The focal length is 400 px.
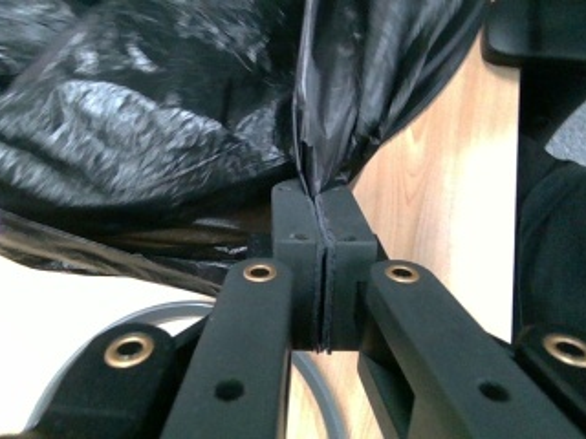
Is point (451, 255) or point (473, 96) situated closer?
point (451, 255)

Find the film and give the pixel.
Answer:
(330, 110)

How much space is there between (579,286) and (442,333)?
0.374m

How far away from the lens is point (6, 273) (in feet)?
1.187

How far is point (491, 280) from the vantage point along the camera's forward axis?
35.7cm

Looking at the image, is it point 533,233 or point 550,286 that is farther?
point 533,233

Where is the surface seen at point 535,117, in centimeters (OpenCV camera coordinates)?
(31.6, -13.3, 52.3)

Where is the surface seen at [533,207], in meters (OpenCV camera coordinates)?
(0.256, -0.013, 0.428)

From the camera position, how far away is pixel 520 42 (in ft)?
1.369

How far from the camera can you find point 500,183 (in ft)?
1.278

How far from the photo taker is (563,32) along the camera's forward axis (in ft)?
1.379

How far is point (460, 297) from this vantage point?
352 millimetres

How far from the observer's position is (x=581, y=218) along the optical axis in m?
0.390

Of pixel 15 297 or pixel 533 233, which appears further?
pixel 533 233

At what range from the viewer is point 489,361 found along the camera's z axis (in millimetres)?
57

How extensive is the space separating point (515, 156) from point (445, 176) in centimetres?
7.5

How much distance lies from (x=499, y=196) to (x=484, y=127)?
0.078m
